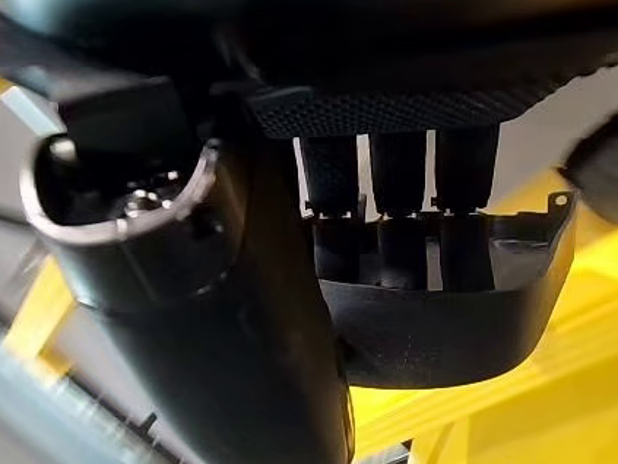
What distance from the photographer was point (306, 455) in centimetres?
8.3

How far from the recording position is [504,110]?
0.201 feet

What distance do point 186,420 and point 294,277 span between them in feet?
0.105

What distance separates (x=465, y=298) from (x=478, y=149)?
0.041 metres

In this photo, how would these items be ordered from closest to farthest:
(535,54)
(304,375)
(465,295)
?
(535,54) → (304,375) → (465,295)

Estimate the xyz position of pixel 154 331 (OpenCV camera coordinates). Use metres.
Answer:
(-0.022, 0.014, 0.063)

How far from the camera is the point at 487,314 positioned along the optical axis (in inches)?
4.10

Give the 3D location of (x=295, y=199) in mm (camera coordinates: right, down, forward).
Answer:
(-2, -5, 75)

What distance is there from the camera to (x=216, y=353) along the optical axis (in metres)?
0.066

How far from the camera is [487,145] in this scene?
0.119 meters

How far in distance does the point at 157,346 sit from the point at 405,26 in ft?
0.171

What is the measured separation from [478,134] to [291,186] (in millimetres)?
67

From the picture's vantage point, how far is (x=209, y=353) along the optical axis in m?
0.066

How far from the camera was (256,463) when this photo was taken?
0.266ft

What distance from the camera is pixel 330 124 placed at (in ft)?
0.216

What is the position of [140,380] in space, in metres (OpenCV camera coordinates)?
(-0.027, 0.024, 0.072)

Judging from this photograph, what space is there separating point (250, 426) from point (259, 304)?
28 mm

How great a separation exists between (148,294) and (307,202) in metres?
0.084

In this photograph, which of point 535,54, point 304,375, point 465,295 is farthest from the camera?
point 465,295

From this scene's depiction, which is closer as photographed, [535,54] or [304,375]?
[535,54]

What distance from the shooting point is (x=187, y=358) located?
0.066m

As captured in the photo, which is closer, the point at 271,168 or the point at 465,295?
the point at 271,168

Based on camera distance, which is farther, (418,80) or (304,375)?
(304,375)
